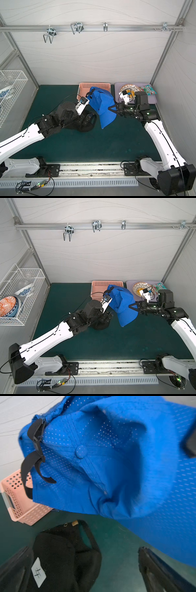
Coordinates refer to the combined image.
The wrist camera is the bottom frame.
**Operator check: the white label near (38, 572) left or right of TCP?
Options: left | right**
left

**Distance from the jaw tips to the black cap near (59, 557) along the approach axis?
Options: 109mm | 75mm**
109mm

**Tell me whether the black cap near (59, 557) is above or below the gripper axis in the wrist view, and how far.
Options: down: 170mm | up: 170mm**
down: 170mm

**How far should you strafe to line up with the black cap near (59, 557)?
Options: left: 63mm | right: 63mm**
left: 63mm

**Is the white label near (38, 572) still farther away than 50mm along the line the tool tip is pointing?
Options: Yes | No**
Yes

